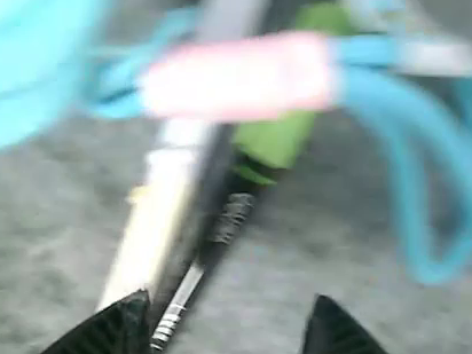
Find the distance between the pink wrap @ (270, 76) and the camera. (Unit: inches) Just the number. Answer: 3.6
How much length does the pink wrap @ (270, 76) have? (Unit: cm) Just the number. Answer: 3.5
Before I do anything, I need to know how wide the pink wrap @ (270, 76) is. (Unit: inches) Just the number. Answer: 0.5
